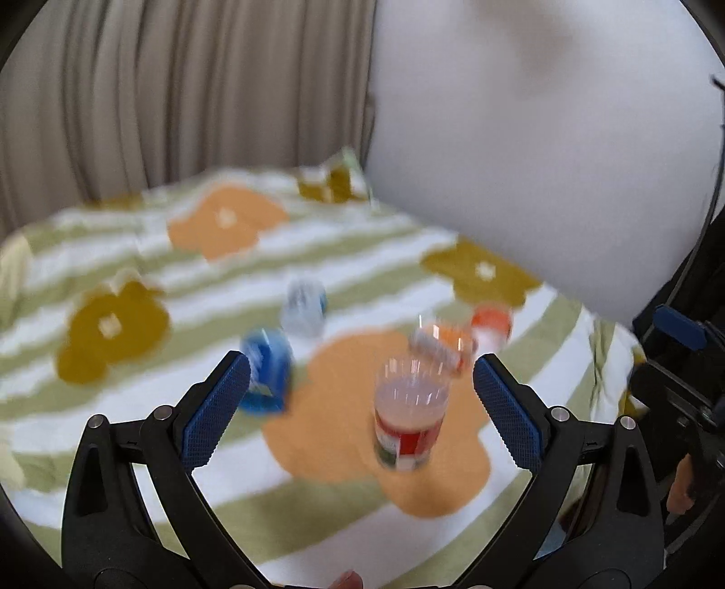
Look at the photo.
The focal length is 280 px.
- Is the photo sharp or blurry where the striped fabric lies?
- somewhat blurry
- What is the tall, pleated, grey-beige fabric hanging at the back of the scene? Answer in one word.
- curtain
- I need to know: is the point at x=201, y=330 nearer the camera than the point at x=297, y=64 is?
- Yep
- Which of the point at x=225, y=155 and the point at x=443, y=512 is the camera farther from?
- The point at x=225, y=155
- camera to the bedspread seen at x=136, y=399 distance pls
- 252 mm
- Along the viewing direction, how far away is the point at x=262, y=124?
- 867 mm
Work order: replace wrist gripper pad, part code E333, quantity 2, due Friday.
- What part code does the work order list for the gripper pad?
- E333
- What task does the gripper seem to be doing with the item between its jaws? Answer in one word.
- grasping
